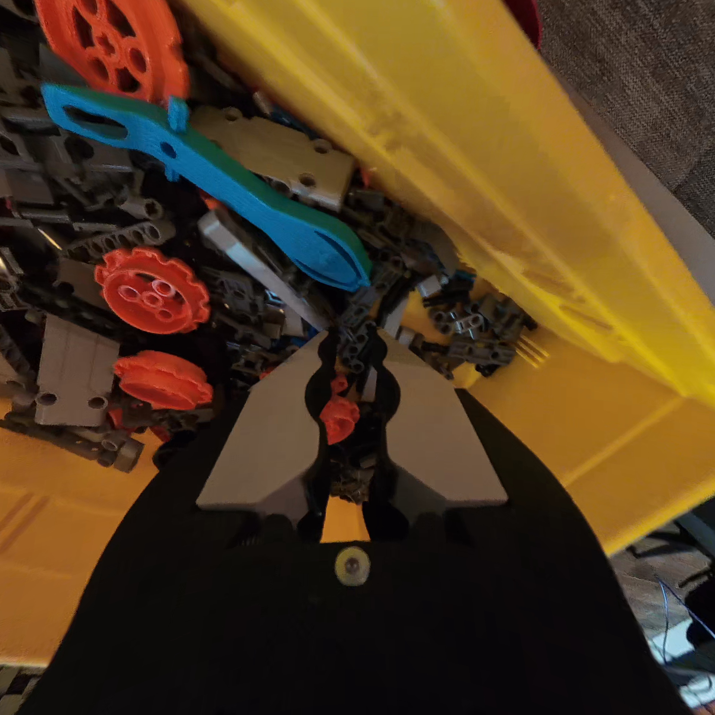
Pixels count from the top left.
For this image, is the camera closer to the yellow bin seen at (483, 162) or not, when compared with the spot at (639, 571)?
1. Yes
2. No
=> 1. Yes
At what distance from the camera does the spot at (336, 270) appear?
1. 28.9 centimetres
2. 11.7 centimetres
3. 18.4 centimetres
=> 2. 11.7 centimetres
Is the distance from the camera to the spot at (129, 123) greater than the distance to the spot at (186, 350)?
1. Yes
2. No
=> 2. No
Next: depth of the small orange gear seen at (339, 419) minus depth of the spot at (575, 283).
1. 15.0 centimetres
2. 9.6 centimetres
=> 2. 9.6 centimetres
